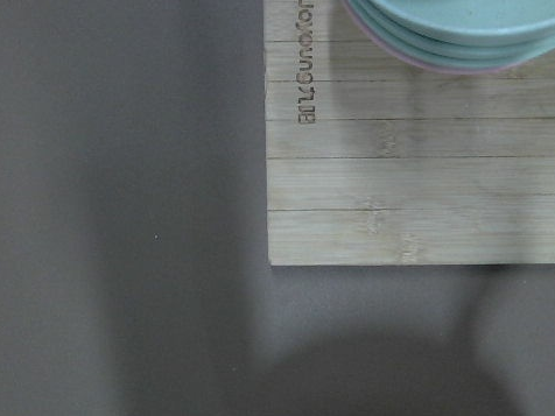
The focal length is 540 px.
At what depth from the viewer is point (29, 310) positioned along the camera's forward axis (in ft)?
1.165

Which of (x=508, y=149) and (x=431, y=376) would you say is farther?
(x=431, y=376)

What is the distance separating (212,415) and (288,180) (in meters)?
0.159

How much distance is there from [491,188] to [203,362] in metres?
0.208

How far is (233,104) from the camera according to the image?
1.076 ft

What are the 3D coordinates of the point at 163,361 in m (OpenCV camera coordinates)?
(-0.072, 0.097, 0.351)

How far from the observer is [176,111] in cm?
33.2

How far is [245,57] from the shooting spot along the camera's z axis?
32.4 cm

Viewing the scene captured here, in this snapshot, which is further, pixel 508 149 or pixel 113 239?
pixel 113 239

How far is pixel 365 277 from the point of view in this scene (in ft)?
1.094

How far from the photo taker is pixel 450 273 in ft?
1.078

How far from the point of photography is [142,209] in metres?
0.341

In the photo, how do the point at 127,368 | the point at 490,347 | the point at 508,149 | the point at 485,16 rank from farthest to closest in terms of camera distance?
the point at 127,368
the point at 490,347
the point at 508,149
the point at 485,16

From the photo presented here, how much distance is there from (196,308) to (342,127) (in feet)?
0.475

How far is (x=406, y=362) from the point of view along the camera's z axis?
0.337 metres

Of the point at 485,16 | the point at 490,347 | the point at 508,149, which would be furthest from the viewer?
the point at 490,347

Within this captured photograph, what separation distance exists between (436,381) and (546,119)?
0.571ft

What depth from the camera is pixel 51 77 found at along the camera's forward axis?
336 millimetres

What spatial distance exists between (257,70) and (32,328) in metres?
0.216

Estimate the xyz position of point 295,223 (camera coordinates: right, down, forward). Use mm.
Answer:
(11, 9, 325)

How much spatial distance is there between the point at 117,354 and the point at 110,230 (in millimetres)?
80

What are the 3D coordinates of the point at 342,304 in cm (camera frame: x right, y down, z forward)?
(4.0, 6.0, 33.7)

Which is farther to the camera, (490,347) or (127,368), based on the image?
(127,368)
